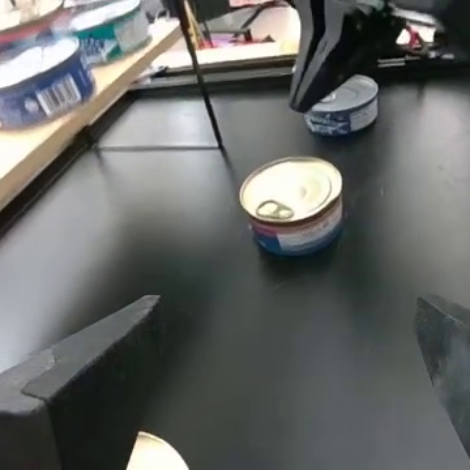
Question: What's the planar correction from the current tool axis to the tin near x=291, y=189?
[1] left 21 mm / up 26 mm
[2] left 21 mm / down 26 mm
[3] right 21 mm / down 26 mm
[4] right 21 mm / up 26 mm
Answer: 3

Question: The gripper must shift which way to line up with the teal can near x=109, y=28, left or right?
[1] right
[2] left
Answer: 2

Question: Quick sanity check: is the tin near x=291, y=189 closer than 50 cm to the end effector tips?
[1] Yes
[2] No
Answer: 1

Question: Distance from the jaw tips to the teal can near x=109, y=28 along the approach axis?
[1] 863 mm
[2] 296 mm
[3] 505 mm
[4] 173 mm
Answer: 2

